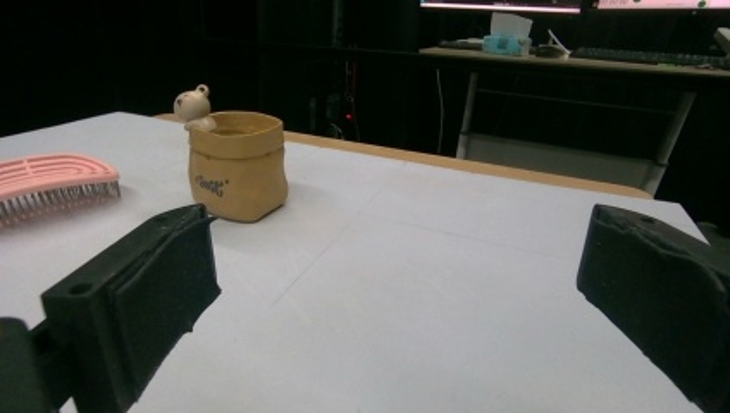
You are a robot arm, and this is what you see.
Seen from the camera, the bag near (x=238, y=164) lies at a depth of 29.2 centimeters.
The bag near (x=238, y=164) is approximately 7.9 centimeters in width.
